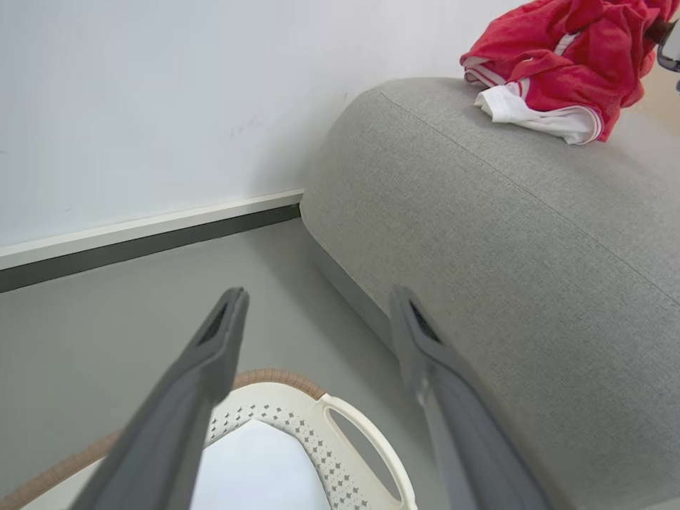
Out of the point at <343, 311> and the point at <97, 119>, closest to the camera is the point at <97, 119>.
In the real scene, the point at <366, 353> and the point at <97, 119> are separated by 475 mm, point to point.
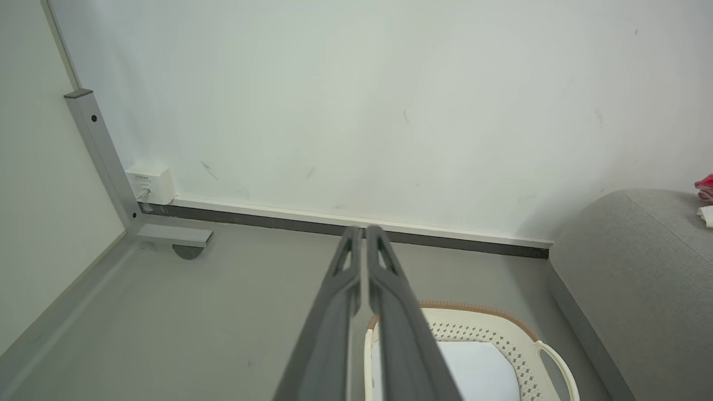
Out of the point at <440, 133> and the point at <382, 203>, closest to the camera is the point at <440, 133>.
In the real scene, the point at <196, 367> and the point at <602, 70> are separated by 974 mm, point to point.
